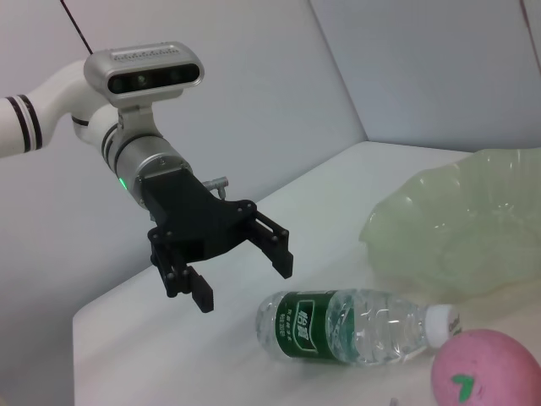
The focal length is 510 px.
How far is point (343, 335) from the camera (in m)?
0.412
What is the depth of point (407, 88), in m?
0.786
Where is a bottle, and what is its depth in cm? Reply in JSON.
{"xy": [355, 325], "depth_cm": 40.9}
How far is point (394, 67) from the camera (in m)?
0.785
